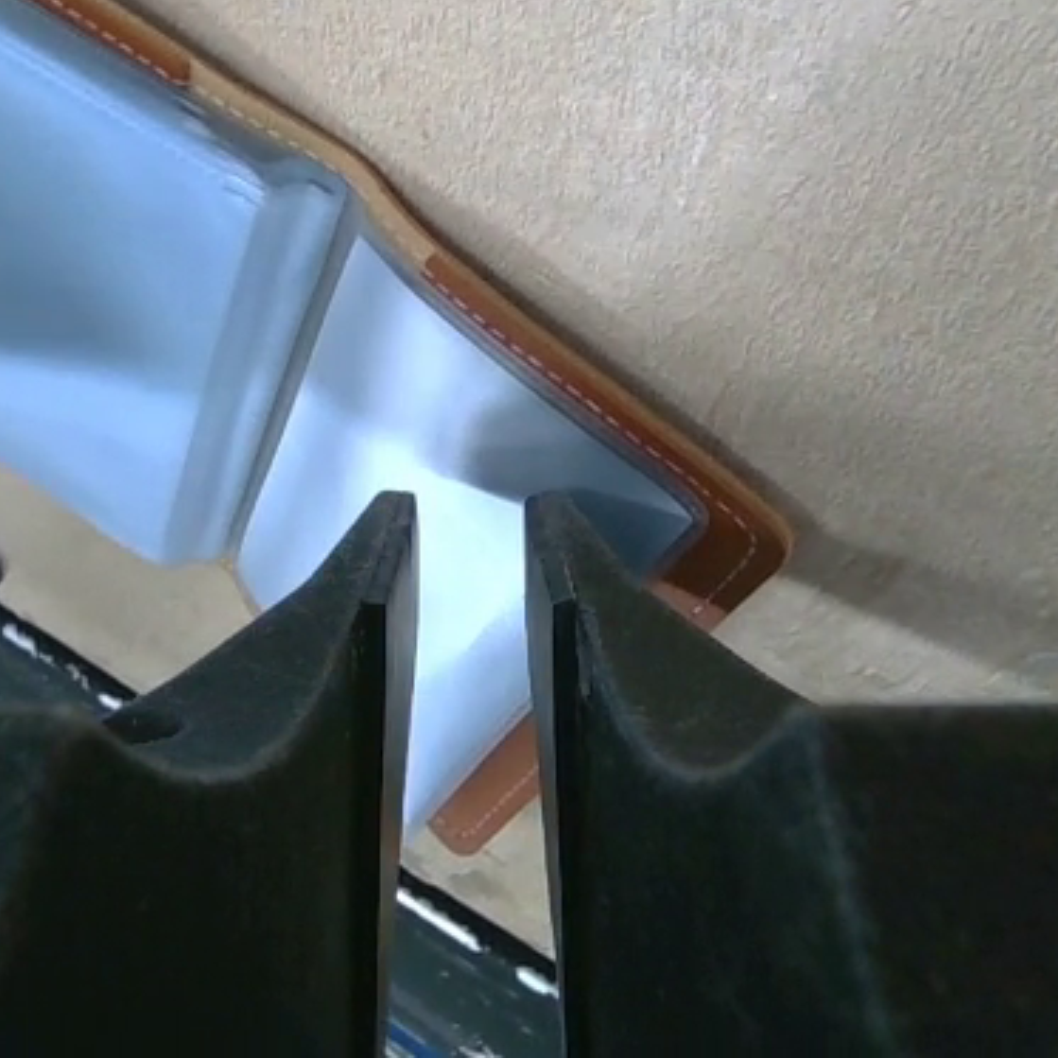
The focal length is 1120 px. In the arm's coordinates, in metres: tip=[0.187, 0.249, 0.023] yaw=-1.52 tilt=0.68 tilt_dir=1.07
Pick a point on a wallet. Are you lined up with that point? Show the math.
Wallet: pixel (185, 313)
Spot straight below the gripper: (503, 481)
Gap right in the image ~ -0.048 m
Gap up in the image ~ 0.016 m
Image right, in the arm's axes = (cos(yaw), sin(yaw)) = (cos(-1.52), sin(-1.52)) = (0.051, -0.999)
Image up, in the arm's axes = (-sin(yaw), cos(yaw)) = (0.999, 0.051)
Move = gap right * image right + gap up * image up = -0.048 * (0.051, -0.999) + 0.016 * (0.999, 0.051) = (0.014, 0.049) m
Target = tip + move = (0.187, 0.249) + (0.014, 0.049) = (0.201, 0.298) m
Length of the move = sqrt(0.014**2 + 0.049**2) = 0.051 m
Lined up (within 0.02 m)? 0.051 >= 0.02, so no
